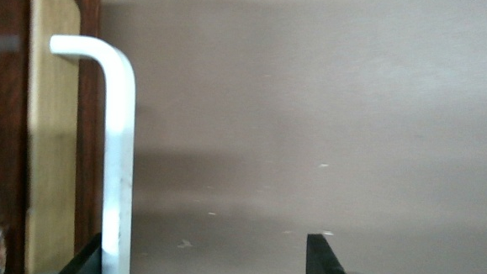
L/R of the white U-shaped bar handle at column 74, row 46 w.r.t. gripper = left
